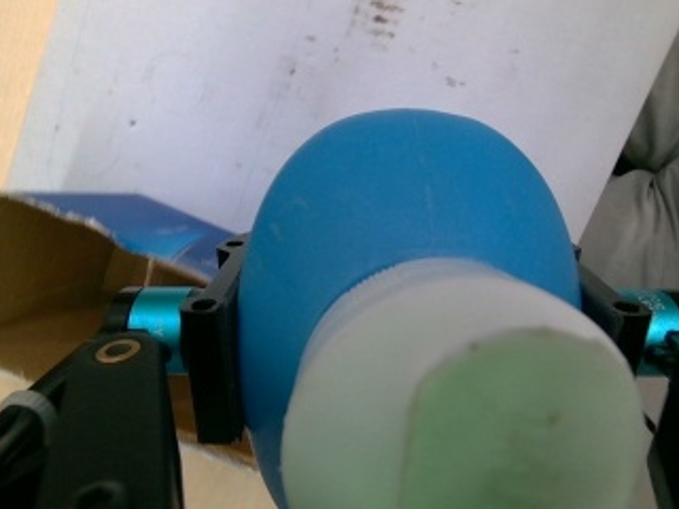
Input: The box at (x=62, y=276) or the bottle at (x=412, y=223), farther from camera?
Output: The box
Input: Quick one: the spot at (x=107, y=251) nearer the lens than the spot at (x=450, y=393)? Answer yes or no.
Output: No
Input: Tell me how far into the scene the spot at (x=240, y=88) sits, measured from the camera.
Output: 40.3 cm
Input: Estimate how far from the lens the spot at (x=147, y=208) is.
Output: 36.8 cm
